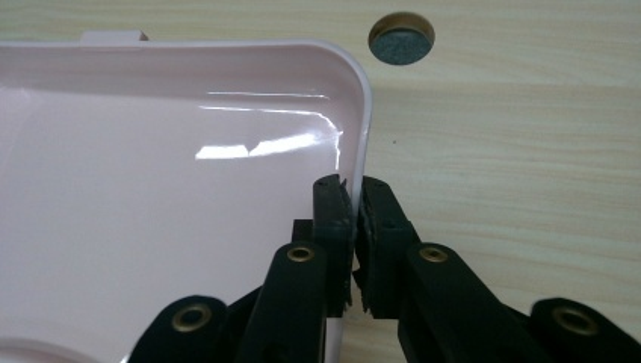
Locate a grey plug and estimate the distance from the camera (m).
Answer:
(404, 37), 0.253 m

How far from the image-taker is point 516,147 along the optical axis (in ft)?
0.684

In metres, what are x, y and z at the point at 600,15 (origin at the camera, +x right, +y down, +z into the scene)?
(0.191, -0.113, 0.221)

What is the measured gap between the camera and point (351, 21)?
10.19 inches

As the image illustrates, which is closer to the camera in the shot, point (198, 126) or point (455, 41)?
point (198, 126)

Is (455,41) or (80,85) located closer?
(80,85)

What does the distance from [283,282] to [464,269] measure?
37 mm

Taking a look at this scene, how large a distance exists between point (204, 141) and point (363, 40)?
147 mm

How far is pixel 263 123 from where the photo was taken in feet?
0.599

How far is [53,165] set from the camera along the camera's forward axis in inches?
8.05

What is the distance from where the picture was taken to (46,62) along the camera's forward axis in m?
0.195

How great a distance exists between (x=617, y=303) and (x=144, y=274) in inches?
10.17

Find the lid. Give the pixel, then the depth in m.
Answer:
[173, 188], 0.187 m

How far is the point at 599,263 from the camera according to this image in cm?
18.2

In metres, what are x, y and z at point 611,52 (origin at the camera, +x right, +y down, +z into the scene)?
(0.191, -0.085, 0.213)

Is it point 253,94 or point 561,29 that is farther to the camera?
point 561,29

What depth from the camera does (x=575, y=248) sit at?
18.7cm

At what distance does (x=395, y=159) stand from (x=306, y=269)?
166 mm

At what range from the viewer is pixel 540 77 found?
218 millimetres
